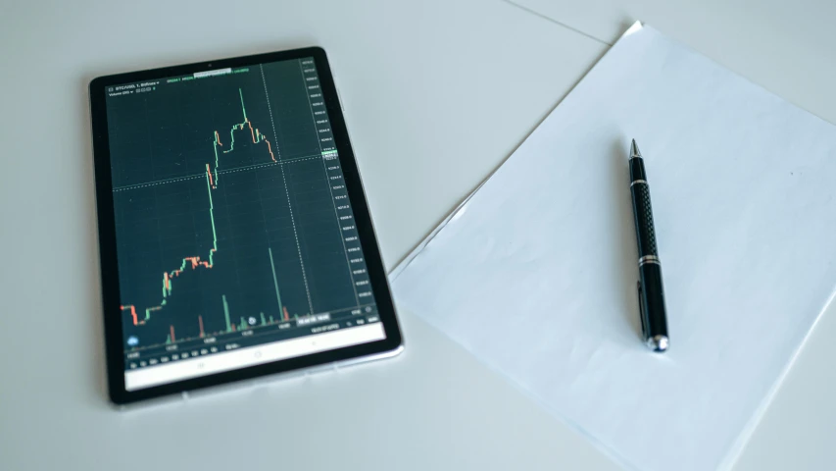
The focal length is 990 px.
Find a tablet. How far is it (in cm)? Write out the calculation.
Pixel: (231, 225)
Edges: (205, 63), (255, 375)
Apparent span = √((255 − 205)² + (375 − 63)²) = 316 px
Actual span ≈ 18.8 cm
Depth = focal length × actual span ÷ apparent span = 990 × 18.8 ÷ 316 = 58.9 cm
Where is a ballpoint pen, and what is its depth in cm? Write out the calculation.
Pixel: (648, 259)
Edges: (634, 139), (658, 351)
Apparent span = √((658 − 634)² + (351 − 139)²) = 213 px
Actual span ≈ 12.4 cm
Depth = focal length × actual span ÷ apparent span = 990 × 12.4 ÷ 213 = 57.6 cm
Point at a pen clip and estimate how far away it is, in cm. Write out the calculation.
Pixel: (642, 310)
Edges: (638, 281), (645, 339)
Apparent span = √((645 − 638)² + (339 − 281)²) = 58 px
Actual span ≈ 3.4 cm
Depth = focal length × actual span ÷ apparent span = 990 × 3.4 ÷ 58 = 58.0 cm
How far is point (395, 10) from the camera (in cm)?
70.2
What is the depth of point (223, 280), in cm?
56.8
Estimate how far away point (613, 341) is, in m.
0.566
